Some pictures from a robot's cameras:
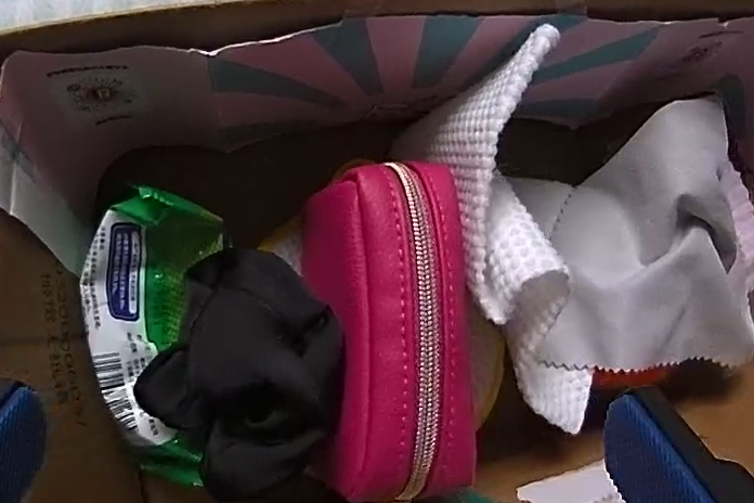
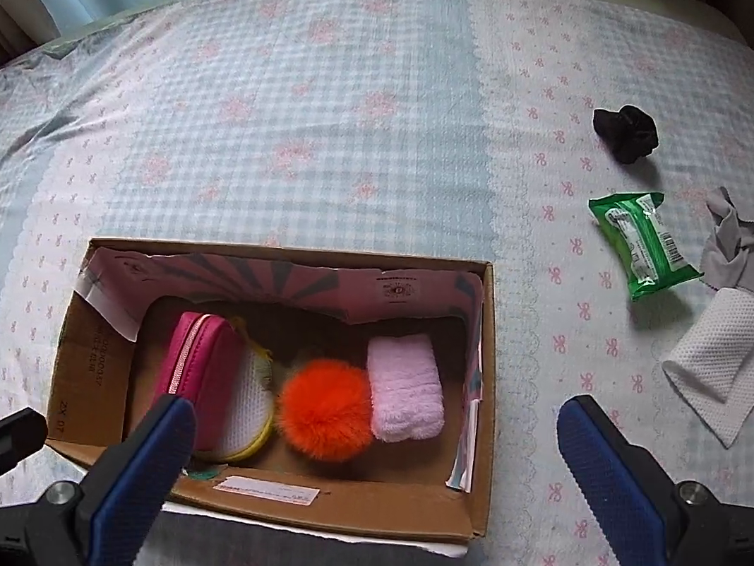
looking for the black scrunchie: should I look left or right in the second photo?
Right
